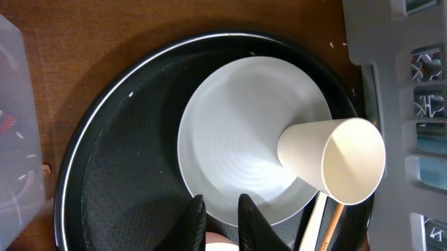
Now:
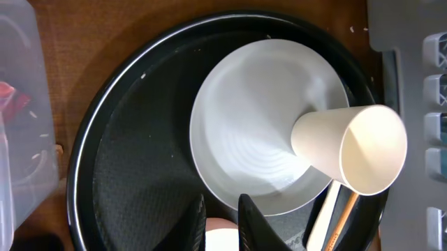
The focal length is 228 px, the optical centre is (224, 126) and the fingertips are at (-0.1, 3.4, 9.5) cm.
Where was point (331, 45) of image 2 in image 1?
[313, 60]
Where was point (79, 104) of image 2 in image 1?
[66, 123]
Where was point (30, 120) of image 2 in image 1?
[17, 141]
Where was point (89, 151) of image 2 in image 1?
[77, 170]
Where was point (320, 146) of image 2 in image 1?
[305, 157]
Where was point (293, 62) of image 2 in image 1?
[277, 77]
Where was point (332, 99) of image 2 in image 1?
[315, 111]
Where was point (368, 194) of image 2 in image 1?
[351, 204]
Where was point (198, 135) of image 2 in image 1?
[185, 150]
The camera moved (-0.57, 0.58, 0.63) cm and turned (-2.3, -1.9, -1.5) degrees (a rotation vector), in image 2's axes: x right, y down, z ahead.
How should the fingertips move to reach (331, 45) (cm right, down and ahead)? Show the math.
Same point in image 1: (313, 60)
Lens distortion: small
Without the rotation = (313, 60) rotated by (2.3, 1.9, 1.5) degrees = (325, 51)
Shift in x = 325 - 331 = -6 px, too small to triangulate
Depth by eye: about 24.8 cm
Right of the camera: about 11.8 cm
Down from the camera: about -8.9 cm
From the fingertips = (right, down, depth) - fingertips = (11.8, -8.9, 24.8) - (-0.1, 3.4, 9.5) = (11.9, -12.3, 15.3) cm
Is that point where the fingertips would close? no
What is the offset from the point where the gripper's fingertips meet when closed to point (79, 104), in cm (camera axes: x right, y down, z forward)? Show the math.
Same point in image 1: (66, 123)
Lens distortion: small
Without the rotation = (66, 123) rotated by (2.3, 1.9, 1.5) degrees = (77, 110)
Shift in y = 110 - 104 = 6 px, too small to triangulate
Depth by eye: about 20.6 cm
Right of the camera: about -13.3 cm
Down from the camera: about -2.0 cm
From the fingertips = (right, down, depth) - fingertips = (-13.3, -2.0, 20.6) - (-0.1, 3.4, 9.5) = (-13.2, -5.4, 11.1) cm
Is that point where the fingertips would close? no
